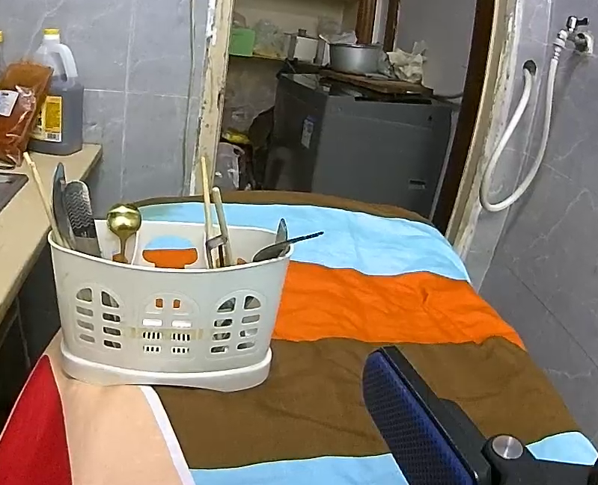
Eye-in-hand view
Operator: how about the white caddy seen at (x=169, y=308), is it farther than 75 cm from the camera
Format: JSON
Robot: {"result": false}
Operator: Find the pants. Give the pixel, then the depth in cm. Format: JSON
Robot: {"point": null, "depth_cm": null}
Operator: Find the gold spoon. Give the pixel, then the depth in cm. Format: JSON
Robot: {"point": [123, 221], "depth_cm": 35.6}
Operator: From this vantage point, how far off is the surface at (x=108, y=179) (cm)? Format: JSON
Robot: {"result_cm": 94.0}
Operator: Guess how far the surface at (x=256, y=435) is from the lens. (in cm) Format: JSON
Robot: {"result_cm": 34.0}
